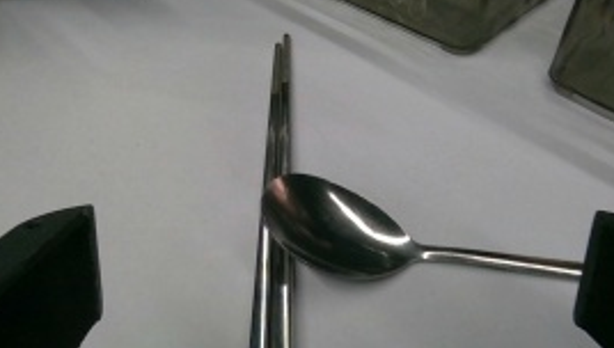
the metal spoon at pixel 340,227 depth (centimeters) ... 15
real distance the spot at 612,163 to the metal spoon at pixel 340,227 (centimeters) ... 10
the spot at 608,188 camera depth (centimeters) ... 17
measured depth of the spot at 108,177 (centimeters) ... 20
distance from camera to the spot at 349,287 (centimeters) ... 16
